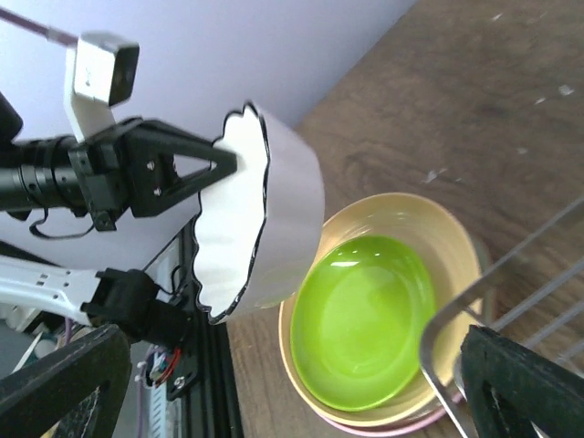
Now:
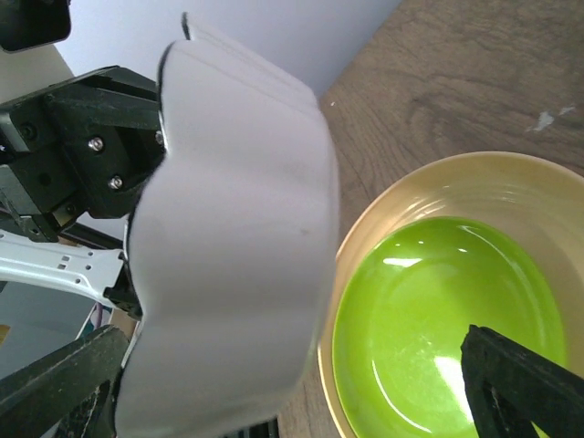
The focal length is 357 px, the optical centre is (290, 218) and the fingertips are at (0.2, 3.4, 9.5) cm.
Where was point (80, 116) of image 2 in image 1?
[148, 147]
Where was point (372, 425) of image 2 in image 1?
[318, 375]
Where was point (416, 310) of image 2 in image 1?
[350, 296]
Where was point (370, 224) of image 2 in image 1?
[320, 241]
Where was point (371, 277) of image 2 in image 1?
[323, 275]
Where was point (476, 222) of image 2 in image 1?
[389, 238]
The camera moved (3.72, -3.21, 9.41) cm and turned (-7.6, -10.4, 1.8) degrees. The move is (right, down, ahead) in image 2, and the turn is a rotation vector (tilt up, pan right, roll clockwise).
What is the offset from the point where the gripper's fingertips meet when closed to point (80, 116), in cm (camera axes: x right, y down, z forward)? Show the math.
Same point in image 1: (148, 147)
Lens distortion: small
With the camera's turn undone = (148, 147) rotated by (7.6, 10.4, -1.8) degrees = (213, 105)
Parallax in x = 213 − 80 = 133 px
Pixels from centre = 213 − 290 = -77 px
Depth = (focal length × move right − pixels from centre × move ahead) / parallax = (357 × 3.72 − (-77) × 9.41) / 133 = (1328.04 − (-724.57)) / 133 = 2052.61 / 133 = 15.4 cm
Right of the camera = (x − centre x) × depth / focal length = (80 − 290) × 15.4 / 357 = -9.1 cm
Down from the camera = (y − centre y) × depth / focal length = (116 − 218) × 15.4 / 357 = -4.4 cm
From the fingertips = (right, down, depth) − fingertips = (-9.1, -4.4, 15.4) − (0.2, 3.4, 9.5) = (-9.3, -7.8, 5.9) cm
Would closing now pinch that exact spot? no
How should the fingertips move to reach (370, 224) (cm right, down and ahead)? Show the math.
Same point in image 1: (320, 241)
Lens distortion: small
With the camera's turn undone = (320, 241) rotated by (7.6, 10.4, -1.8) degrees = (387, 191)
Parallax in y = 191 − 224 = -33 px
Pixels from centre = 191 − 218 = -27 px
Depth = (focal length × move down − pixels from centre × move ahead) / parallax = (357 × (-3.21) − (-27) × 9.41) / (-33) = (-1145.97 − (-254.07)) / (-33) = -891.9 / (-33) = 27.0 cm
Right of the camera = (x − centre x) × depth / focal length = (370 − 290) × 27.0 / 357 = 6.1 cm
Down from the camera = (y − centre y) × depth / focal length = (224 − 218) × 27.0 / 357 = 0.5 cm
From the fingertips = (right, down, depth) − fingertips = (6.1, 0.5, 27.0) − (0.2, 3.4, 9.5) = (5.9, -2.9, 17.5) cm
Would closing now pinch that exact spot? no
